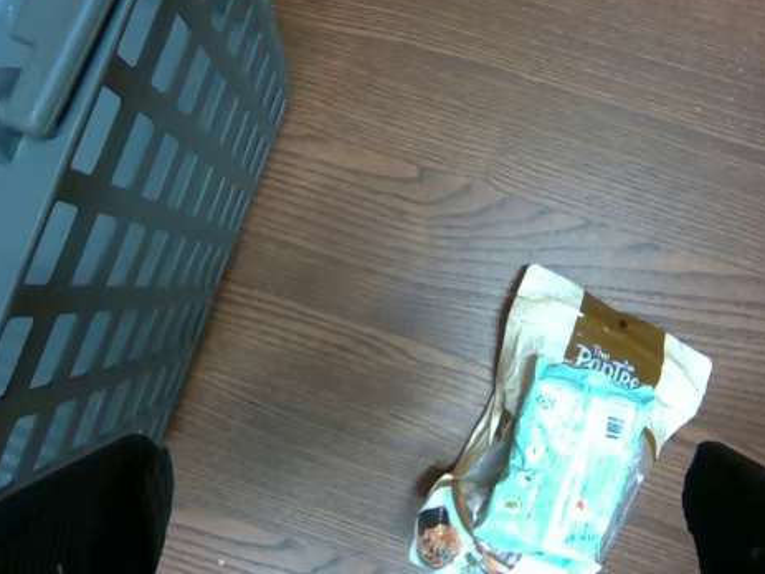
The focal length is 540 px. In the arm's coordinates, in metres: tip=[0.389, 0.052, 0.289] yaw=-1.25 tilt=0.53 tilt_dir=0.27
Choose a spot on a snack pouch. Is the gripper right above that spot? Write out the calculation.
Snack pouch: pixel (598, 381)
Where the gripper would land: (404, 353)
Gap right in the image ≈ 0.125 m
Gap up in the image ≈ -0.014 m
Image right, in the arm's axes = (cos(yaw), sin(yaw)) = (cos(-1.25), sin(-1.25)) = (0.315, -0.949)
Image up, in the arm's axes = (-sin(yaw), cos(yaw)) = (0.949, 0.315)
Move = gap right * image right + gap up * image up = 0.125 * (0.315, -0.949) + (-0.014) * (0.949, 0.315) = (0.026, -0.123) m
Target = tip + move = (0.389, 0.052) + (0.026, -0.123) = (0.415, -0.071) m
Distance to move = sqrt(0.026^2 + (-0.123)^2) = 0.126 m
Lined up (within 0.02 m)? 0.126 >= 0.02, so no
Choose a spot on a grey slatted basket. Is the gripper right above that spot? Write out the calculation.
Grey slatted basket: pixel (65, 229)
Where the gripper would land: (404, 353)
Gap right in the image ≈ -0.110 m
Gap up in the image ≈ 0.053 m
Image right, in the arm's axes = (cos(yaw), sin(yaw)) = (cos(-1.25), sin(-1.25)) = (0.315, -0.949)
Image up, in the arm's axes = (-sin(yaw), cos(yaw)) = (0.949, 0.315)
Move = gap right * image right + gap up * image up = -0.110 * (0.315, -0.949) + 0.053 * (0.949, 0.315) = (0.016, 0.121) m
Target = tip + move = (0.389, 0.052) + (0.016, 0.121) = (0.405, 0.173) m
Distance to move = sqrt(0.016^2 + 0.121^2) = 0.122 m
Lined up (within 0.02 m)? 0.122 >= 0.02, so no
